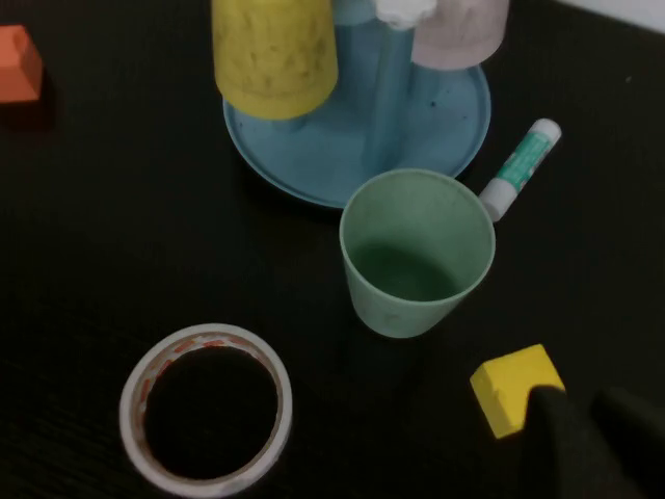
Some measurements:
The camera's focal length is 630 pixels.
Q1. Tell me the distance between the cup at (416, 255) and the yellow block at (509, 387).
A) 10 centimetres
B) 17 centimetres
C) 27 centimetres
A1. A

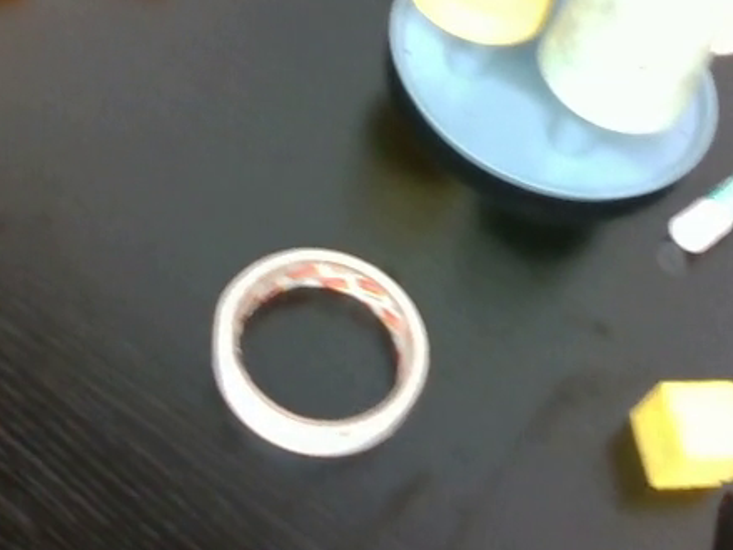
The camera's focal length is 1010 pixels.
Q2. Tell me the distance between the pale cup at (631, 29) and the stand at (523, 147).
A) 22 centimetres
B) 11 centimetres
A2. B

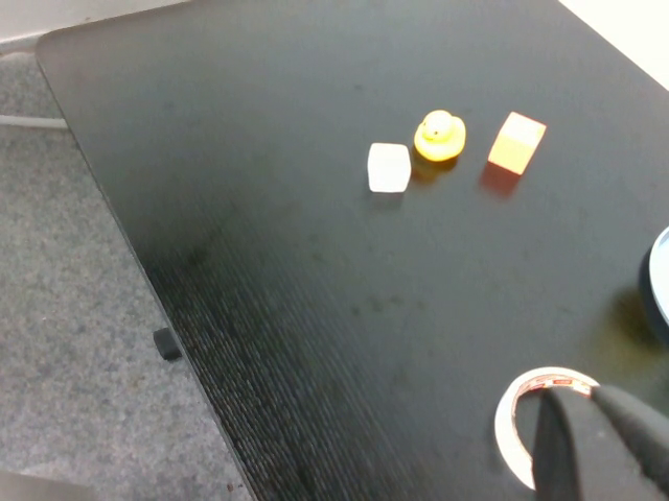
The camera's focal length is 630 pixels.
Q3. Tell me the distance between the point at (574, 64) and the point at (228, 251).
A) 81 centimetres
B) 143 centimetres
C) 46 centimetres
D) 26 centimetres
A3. C

